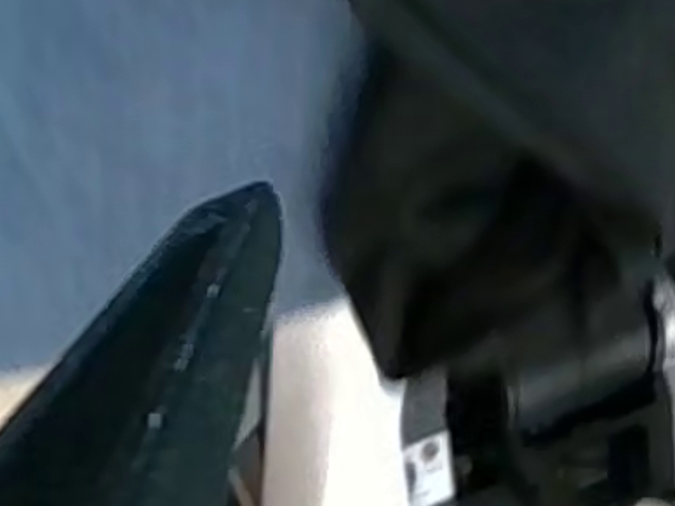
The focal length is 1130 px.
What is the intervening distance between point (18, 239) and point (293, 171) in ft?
0.181

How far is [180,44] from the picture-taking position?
0.215 metres

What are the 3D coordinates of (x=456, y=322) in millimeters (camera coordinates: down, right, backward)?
(16, 28, -257)

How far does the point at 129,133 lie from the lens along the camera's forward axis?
0.226 metres

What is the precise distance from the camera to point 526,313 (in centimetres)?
25.1

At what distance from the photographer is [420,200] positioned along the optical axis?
0.782 feet

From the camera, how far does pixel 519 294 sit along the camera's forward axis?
0.249 metres

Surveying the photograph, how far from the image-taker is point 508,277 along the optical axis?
9.80 inches

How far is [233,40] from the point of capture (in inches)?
8.53

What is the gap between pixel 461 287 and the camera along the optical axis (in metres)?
0.253

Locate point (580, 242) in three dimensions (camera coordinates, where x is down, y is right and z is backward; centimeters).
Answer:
(-0.2, 5.3, -24.1)

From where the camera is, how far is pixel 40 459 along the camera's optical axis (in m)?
0.090

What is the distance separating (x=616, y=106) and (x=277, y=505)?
0.536 metres

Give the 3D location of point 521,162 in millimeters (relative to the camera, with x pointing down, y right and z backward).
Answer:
(-19, 39, -237)
